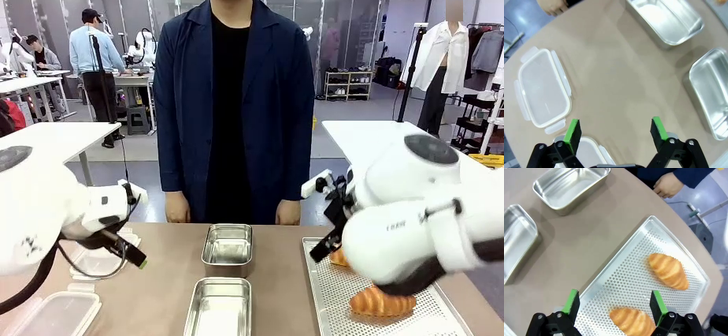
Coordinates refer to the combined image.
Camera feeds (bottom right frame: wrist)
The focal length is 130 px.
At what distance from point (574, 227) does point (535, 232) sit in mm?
101

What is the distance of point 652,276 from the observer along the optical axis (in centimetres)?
31.6

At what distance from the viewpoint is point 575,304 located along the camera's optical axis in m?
0.111

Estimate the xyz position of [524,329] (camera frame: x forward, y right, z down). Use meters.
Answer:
(0.230, -0.248, 0.203)

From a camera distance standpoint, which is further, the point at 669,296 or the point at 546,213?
the point at 669,296

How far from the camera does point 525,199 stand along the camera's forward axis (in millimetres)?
272

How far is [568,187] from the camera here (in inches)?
11.82

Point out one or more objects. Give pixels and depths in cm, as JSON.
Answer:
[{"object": "perforated tray", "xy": [619, 280], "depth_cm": 29.8}]

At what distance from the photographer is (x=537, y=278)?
26.0cm

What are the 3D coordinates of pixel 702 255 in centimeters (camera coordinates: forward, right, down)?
(36.4, 29.5, 0.3)

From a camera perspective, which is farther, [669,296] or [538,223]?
[669,296]

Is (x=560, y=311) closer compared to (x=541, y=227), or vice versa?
(x=560, y=311)

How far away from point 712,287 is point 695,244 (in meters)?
0.181

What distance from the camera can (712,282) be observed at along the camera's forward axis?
36.1cm

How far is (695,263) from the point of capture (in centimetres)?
34.0

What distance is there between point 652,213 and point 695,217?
1.638 m

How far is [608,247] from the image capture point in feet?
0.999

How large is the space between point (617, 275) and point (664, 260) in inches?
4.65
